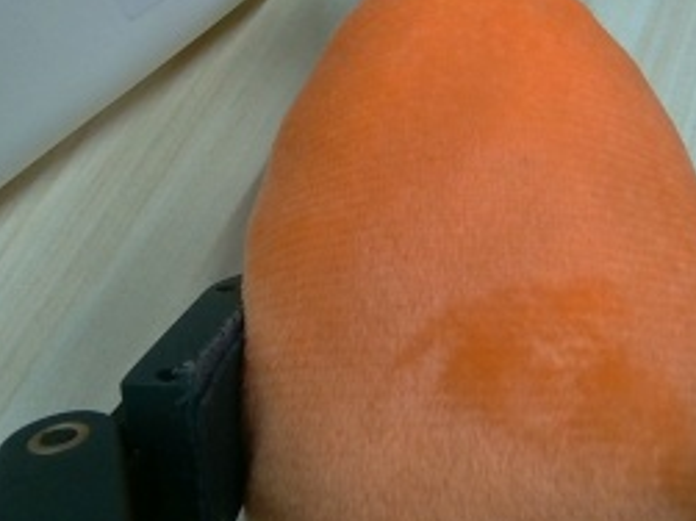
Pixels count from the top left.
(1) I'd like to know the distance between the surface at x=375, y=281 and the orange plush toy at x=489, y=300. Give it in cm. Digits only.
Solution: 1.2
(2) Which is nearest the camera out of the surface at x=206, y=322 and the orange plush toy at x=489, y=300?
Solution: orange plush toy at x=489, y=300
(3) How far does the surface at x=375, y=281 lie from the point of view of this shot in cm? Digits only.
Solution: 6.2
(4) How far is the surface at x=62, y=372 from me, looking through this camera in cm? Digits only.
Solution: 12.1
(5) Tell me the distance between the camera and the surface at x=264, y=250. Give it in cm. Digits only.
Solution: 7.4
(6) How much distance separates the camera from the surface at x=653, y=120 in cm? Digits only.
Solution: 7.2
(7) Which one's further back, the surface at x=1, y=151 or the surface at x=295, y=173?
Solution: surface at x=1, y=151
